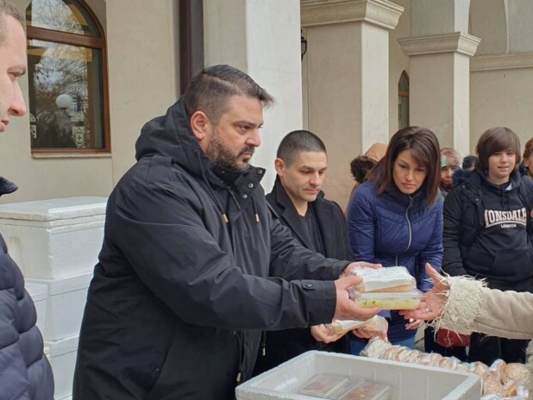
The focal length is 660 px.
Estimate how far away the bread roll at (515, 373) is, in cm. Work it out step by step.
Edges: (499, 373), (528, 373)
Physical size ≈ 12.3 cm
Apparent size = 528 - 499 = 29 px
Distance from the camera = focal length · physical size / apparent size = 660 · 12.3 / 29 = 279.9 cm
